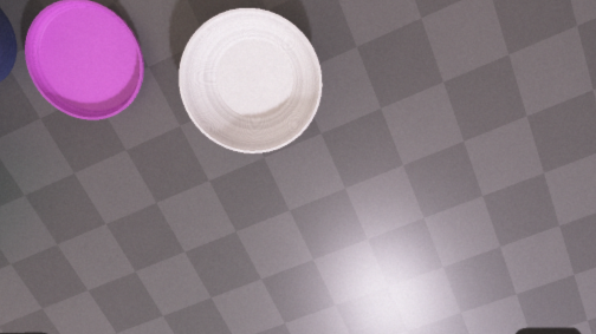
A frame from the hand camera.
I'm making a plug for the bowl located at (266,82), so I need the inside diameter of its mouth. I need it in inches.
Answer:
3.6
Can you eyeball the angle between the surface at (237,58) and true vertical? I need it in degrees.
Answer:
90
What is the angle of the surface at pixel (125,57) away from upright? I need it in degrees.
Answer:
90
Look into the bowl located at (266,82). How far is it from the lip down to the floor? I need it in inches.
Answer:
0.9
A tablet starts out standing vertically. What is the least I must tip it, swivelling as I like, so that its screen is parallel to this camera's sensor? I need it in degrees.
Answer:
72
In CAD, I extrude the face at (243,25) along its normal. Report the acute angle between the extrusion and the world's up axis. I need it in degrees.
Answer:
49
